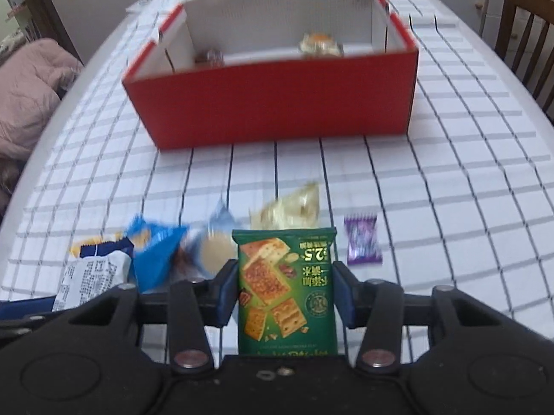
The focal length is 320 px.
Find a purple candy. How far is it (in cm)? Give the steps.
Position in the image: (362, 239)
Edge pixels: (347, 239), (377, 237)
Apparent size = √((377 − 347)² + (239 − 237)²) = 30 px
Real size ≈ 2.5 cm
Distance from the camera = focal length × real size / apparent size = 320 × 2.5 / 30 = 26.7 cm
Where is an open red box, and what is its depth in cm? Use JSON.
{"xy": [272, 107], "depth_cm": 29.4}
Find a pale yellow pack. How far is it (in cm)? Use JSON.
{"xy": [293, 208], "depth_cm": 24.0}
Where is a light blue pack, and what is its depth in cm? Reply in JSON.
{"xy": [212, 248], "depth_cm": 24.3}
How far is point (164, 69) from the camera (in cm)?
34.6
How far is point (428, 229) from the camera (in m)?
0.257
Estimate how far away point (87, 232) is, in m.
0.299
